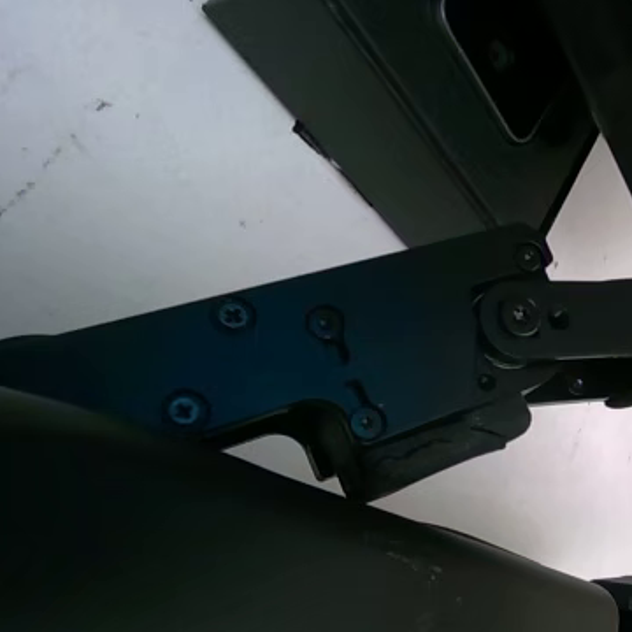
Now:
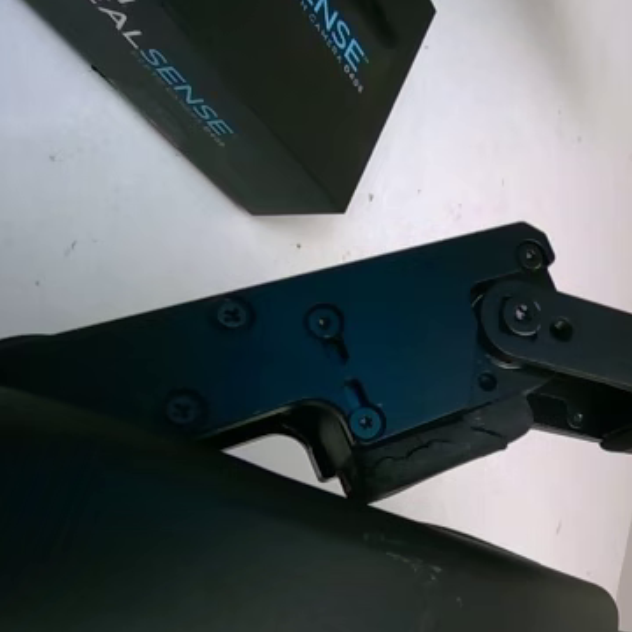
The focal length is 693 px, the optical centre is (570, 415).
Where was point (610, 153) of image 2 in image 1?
out of view
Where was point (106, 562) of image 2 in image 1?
on the gripper
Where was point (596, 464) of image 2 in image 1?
out of view
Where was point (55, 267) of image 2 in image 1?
hidden
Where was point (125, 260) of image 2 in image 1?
hidden
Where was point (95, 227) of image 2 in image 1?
hidden
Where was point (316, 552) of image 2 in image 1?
on the gripper
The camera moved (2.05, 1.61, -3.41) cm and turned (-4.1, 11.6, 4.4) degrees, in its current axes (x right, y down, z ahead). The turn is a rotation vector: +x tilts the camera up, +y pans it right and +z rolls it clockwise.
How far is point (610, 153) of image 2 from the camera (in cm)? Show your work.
In image 1: out of view, so can't triangulate
Depth ≈ 55.7 cm
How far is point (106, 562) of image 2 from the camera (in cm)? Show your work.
In image 1: it moves with the camera, so can't triangulate
Depth ≈ 5.0 cm
